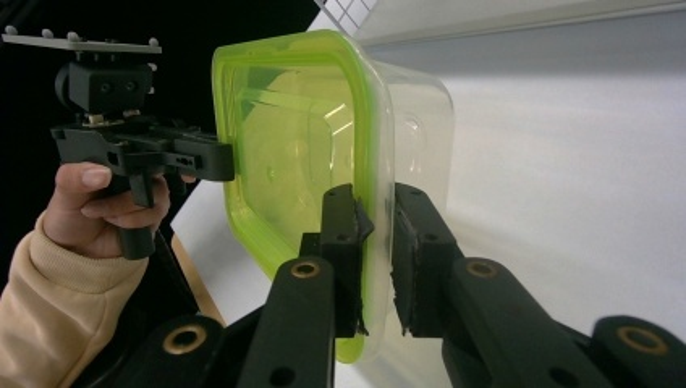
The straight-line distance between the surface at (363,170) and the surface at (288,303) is 47 millimetres.
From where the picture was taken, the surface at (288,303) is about 58 millimetres away.
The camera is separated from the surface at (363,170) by 95 millimetres.
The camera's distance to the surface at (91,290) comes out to 305 millimetres.
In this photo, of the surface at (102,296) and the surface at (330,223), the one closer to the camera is the surface at (330,223).
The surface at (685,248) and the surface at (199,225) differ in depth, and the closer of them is the surface at (685,248).
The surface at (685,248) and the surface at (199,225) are 451 millimetres apart.
